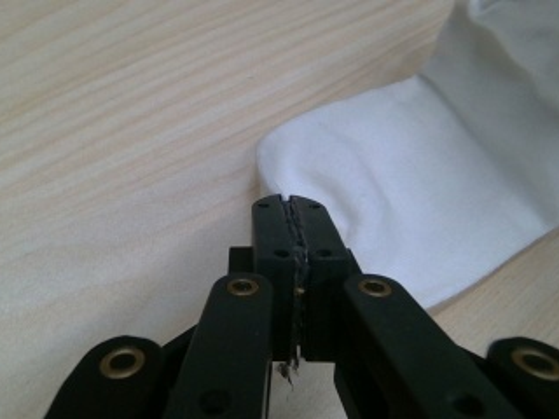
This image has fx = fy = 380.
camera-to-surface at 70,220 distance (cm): 12
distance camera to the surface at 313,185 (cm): 13
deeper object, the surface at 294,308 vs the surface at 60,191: surface at 60,191
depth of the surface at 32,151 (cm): 12
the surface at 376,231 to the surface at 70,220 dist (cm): 10
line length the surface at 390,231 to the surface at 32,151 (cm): 13
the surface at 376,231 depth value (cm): 13
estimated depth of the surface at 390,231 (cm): 13
